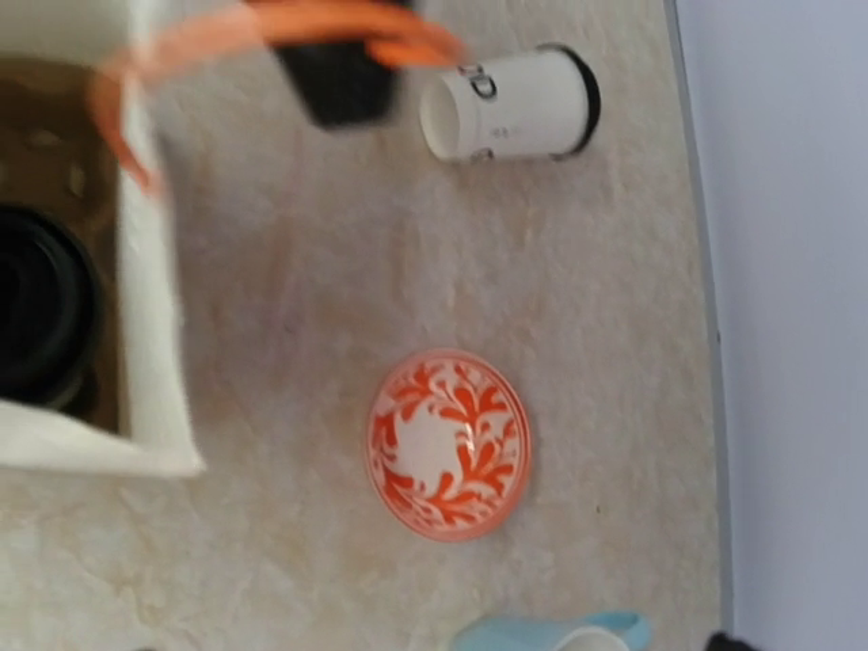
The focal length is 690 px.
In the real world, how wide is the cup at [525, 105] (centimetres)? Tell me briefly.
About 7.3 cm across.

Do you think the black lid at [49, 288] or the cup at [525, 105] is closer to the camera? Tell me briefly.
Going with the black lid.

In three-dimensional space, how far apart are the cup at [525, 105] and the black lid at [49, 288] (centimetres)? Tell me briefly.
Best guess: 34.2 cm.

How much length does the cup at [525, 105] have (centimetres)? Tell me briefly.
Around 13.7 cm, longest side.

